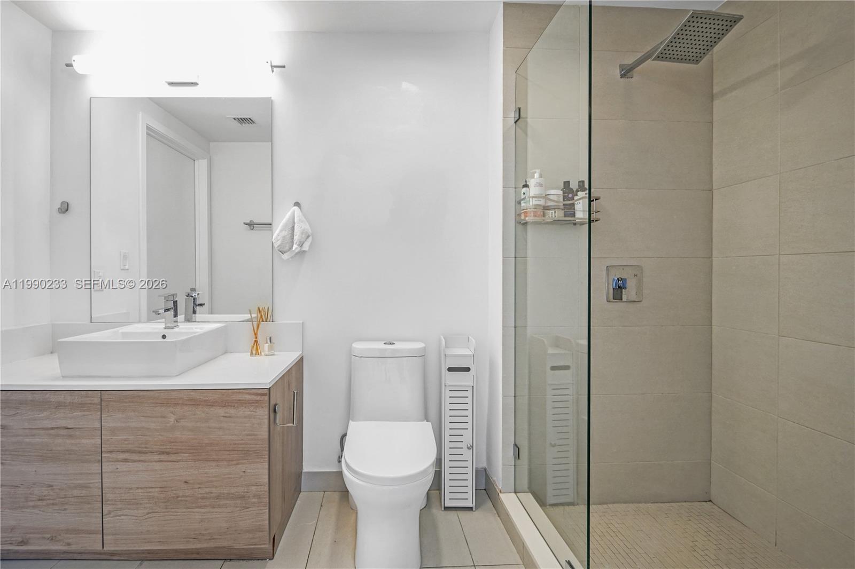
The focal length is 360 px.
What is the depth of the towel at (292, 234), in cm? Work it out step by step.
Endpoints: (287, 211), (307, 250)
True size ≈ 21.2 cm
Size in the image = √((307 − 287)² + (250 − 211)²) = 44 px
Depth = focal length × true size / size in the image = 360 × 21.2 / 44 = 173.5 cm
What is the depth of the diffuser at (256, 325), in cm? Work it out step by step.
Endpoints: (260, 306), (260, 355)
True size ≈ 23.6 cm
Size in the image = 355 − 306 = 49 px
Depth = focal length × true size / size in the image = 360 × 23.6 / 49 = 173.4 cm
